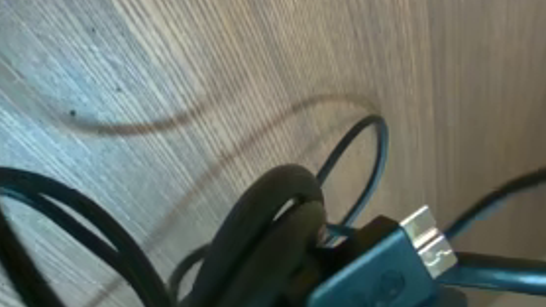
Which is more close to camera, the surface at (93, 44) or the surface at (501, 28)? the surface at (93, 44)
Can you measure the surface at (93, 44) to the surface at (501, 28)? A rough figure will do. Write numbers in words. twelve inches
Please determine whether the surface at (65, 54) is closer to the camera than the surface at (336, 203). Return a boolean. true
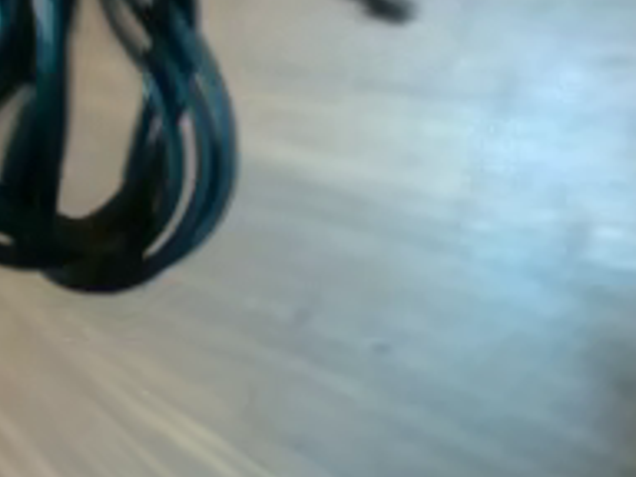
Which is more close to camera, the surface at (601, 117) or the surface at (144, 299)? the surface at (601, 117)
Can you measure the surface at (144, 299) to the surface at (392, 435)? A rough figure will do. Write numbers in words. eight inches
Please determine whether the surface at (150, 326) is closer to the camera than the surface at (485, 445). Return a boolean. false
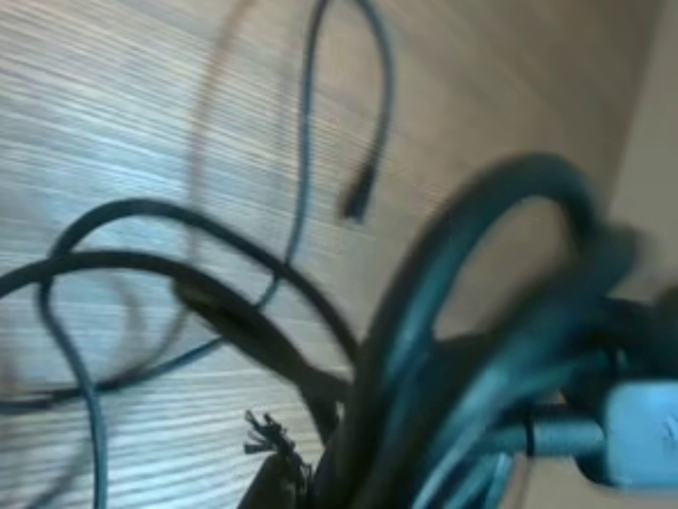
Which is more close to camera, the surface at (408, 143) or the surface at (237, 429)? the surface at (237, 429)
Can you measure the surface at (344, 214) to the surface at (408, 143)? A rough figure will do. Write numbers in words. three inches
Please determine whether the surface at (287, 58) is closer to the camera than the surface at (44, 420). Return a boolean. false
